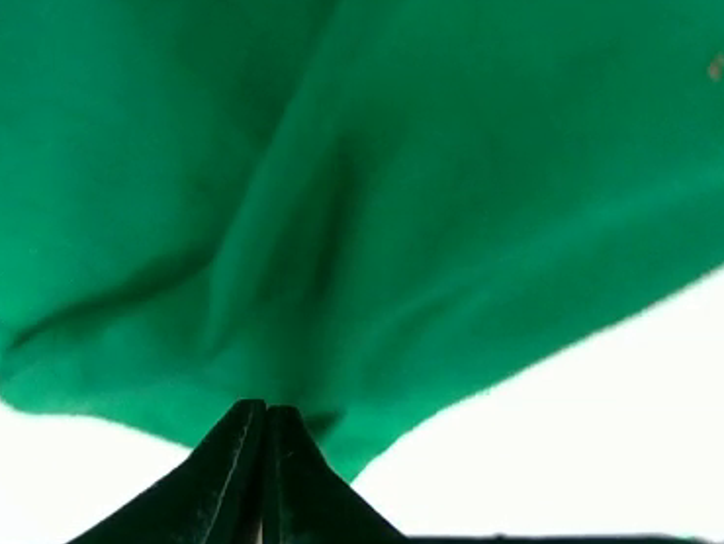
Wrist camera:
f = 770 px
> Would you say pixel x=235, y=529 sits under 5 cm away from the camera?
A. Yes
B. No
B
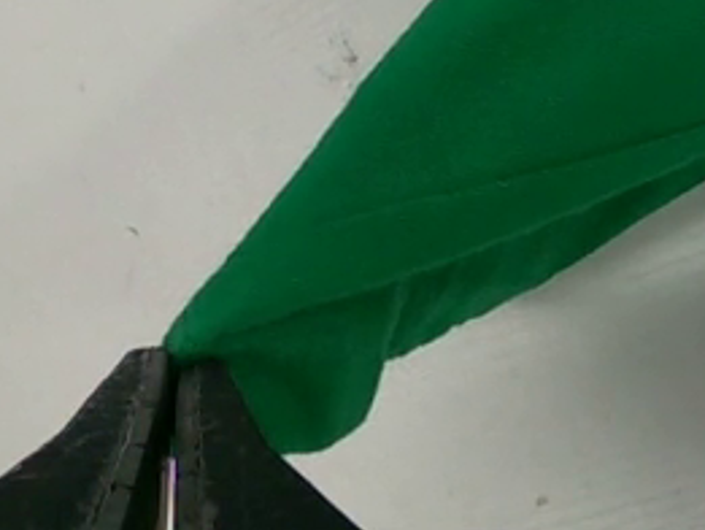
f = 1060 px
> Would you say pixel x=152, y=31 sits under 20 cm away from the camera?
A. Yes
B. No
B
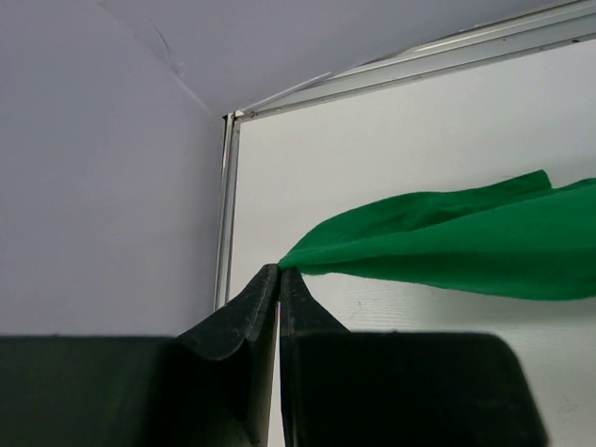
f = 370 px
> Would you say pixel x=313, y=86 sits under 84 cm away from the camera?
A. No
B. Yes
B
